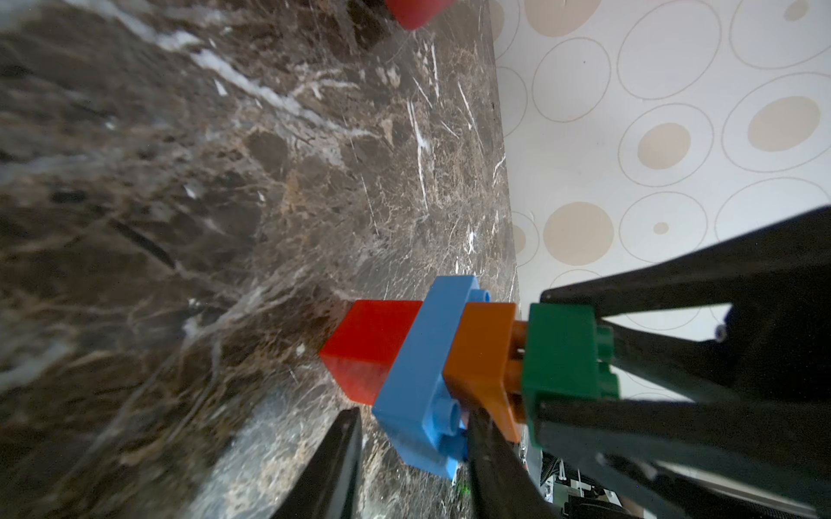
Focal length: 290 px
- end effector approach offset of the red brick at x=369, y=346 (cm): 2.6
- the orange brick at x=484, y=354 left-right offset from the jaws (cm): 2.3 right
- Up or down in image to aim the fingers at the orange brick at x=484, y=354: up
- the orange brick at x=484, y=354 forward separation from fingertips along the tool axis (cm): 0.8
- the red brick at x=369, y=346 left or right of hand: left
- in-plane offset from the gripper axis to the dark green brick at x=562, y=354 (cm): 4.3 right, 2.7 up
